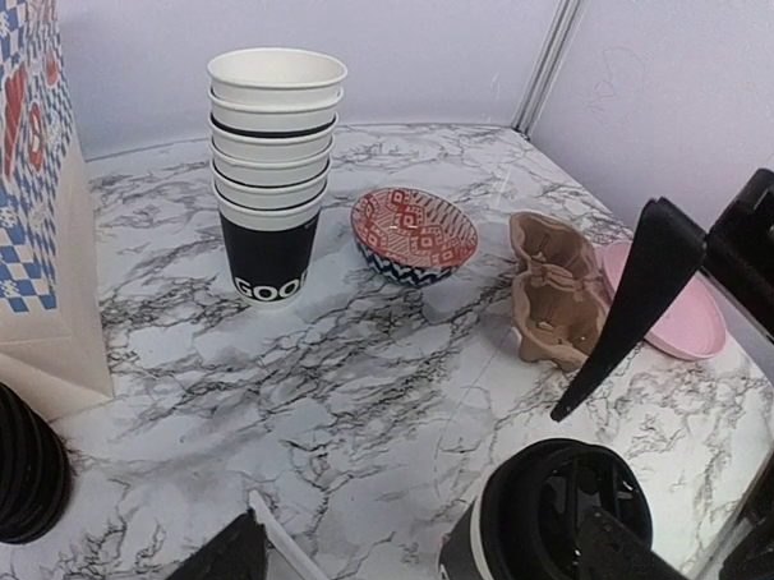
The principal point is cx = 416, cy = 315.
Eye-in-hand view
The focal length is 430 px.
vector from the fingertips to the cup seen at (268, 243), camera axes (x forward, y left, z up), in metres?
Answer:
[0.197, 0.106, 0.104]
